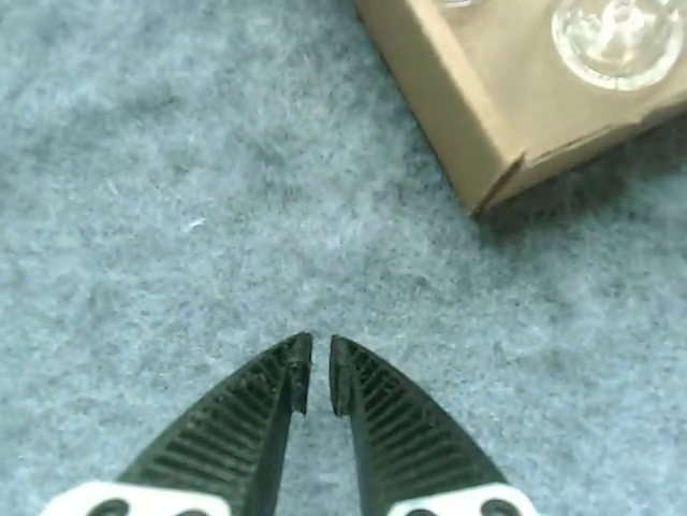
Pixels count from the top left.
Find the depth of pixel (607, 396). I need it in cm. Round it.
13 centimetres.
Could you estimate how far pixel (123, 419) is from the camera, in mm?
137 millimetres.
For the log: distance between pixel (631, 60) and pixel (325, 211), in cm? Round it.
10 centimetres.
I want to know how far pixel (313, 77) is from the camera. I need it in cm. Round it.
15 centimetres.
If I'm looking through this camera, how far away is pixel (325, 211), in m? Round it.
0.14 metres.
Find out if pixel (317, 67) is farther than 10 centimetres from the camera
Yes.
